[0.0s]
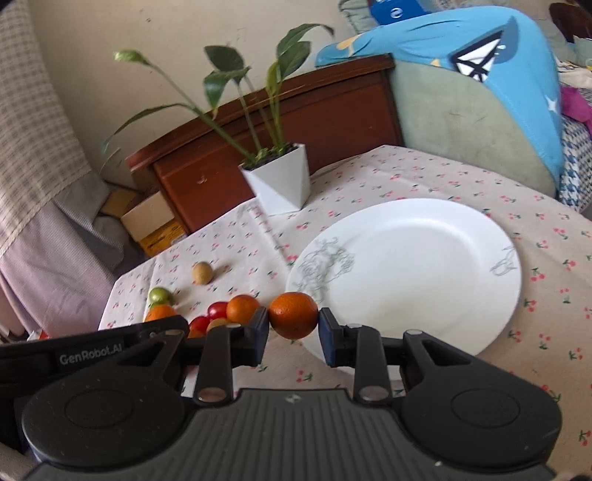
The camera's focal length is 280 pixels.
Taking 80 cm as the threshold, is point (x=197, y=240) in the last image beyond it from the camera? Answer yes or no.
No.
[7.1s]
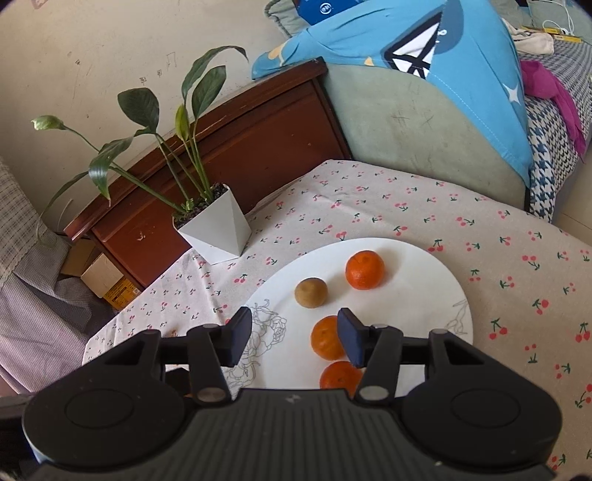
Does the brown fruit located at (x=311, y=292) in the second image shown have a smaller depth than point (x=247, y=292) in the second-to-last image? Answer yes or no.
Yes.
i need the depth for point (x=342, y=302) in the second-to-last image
Around 22.5 cm.
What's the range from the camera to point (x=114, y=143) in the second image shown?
Around 19.3 cm.
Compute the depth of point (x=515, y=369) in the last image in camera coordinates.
Around 12.1 cm.
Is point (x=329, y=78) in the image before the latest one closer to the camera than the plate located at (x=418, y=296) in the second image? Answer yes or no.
No.
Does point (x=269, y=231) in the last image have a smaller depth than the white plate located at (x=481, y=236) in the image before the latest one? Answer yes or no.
No.
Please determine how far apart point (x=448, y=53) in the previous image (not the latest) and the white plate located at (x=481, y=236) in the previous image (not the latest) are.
Around 28.4 cm.
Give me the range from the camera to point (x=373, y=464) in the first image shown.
Around 3.6 cm.
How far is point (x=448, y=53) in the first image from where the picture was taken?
Around 27.4 cm.
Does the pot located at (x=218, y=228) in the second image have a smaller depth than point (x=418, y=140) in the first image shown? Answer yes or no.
Yes.
